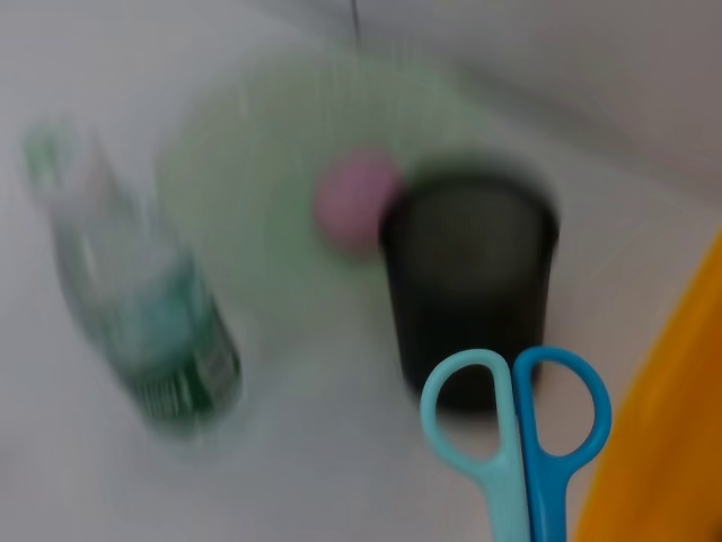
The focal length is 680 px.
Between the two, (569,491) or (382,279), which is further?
(382,279)

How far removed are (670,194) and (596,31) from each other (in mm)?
114

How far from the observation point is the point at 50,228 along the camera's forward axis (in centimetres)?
49.6

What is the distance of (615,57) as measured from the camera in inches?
16.97

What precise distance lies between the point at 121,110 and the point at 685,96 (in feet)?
1.399

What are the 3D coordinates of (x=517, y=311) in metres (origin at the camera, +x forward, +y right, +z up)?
(0.303, 0.066, -0.017)

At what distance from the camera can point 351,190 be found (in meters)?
0.418

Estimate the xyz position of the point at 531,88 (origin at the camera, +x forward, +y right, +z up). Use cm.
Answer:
(49.7, 11.8, 13.3)

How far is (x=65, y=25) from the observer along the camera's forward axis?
0.666 meters

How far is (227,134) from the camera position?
48.2 centimetres

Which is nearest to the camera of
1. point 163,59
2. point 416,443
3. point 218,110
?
point 416,443

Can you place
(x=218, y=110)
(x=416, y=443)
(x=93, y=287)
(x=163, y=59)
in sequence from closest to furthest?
(x=93, y=287) → (x=416, y=443) → (x=218, y=110) → (x=163, y=59)

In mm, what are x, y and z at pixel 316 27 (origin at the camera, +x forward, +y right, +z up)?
(608, -46, 217)

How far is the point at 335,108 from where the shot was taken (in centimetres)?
50.3

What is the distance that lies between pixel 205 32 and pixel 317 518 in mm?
462

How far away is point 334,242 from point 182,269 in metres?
0.130

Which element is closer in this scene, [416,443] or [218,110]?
[416,443]

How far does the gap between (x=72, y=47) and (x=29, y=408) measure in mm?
379

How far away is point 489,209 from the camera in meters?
0.310

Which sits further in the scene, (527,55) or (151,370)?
(527,55)

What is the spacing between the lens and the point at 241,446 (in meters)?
0.370

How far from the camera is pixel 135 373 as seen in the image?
1.076 feet

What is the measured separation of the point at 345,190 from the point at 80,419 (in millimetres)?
204
